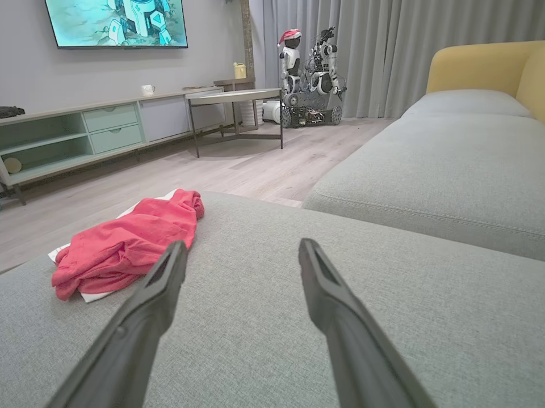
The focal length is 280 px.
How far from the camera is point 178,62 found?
2.768 meters

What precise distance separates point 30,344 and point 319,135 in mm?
2857

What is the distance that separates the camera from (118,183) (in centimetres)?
185.2

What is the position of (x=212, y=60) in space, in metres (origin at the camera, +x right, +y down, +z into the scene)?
(-0.664, -1.584, 3.151)

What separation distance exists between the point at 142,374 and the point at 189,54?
3.318m

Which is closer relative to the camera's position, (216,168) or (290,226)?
(290,226)

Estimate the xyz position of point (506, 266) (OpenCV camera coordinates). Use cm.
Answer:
(24.9, 6.7, 31.6)

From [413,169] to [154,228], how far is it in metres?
0.549

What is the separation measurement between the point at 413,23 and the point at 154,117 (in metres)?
2.798

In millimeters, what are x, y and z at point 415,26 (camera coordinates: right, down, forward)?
(1461, -1823, 3143)

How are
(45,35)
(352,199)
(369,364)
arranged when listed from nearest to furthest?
(369,364) → (352,199) → (45,35)

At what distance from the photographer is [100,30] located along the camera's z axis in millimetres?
2037

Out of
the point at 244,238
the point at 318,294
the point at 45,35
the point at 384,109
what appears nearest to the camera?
the point at 318,294

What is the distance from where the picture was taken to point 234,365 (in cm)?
20.1

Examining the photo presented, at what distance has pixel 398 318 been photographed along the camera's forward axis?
237mm

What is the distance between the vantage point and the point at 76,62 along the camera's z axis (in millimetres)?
1984

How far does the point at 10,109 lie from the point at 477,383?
2325 millimetres

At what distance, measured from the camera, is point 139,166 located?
2.247 meters

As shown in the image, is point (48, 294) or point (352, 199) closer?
point (48, 294)

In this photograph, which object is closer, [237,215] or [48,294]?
[48,294]

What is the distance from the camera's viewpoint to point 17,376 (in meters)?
0.203

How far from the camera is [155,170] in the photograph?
208.7 centimetres

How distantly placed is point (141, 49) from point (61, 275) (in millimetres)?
2700
